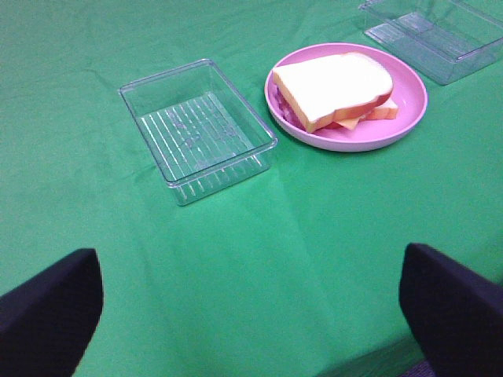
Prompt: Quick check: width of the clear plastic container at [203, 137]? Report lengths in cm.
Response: 13.7 centimetres

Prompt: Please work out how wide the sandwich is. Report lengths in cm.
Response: 13.9 centimetres

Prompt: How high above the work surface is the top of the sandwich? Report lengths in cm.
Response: 4.6 centimetres

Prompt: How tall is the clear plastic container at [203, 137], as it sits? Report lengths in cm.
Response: 4.7 centimetres

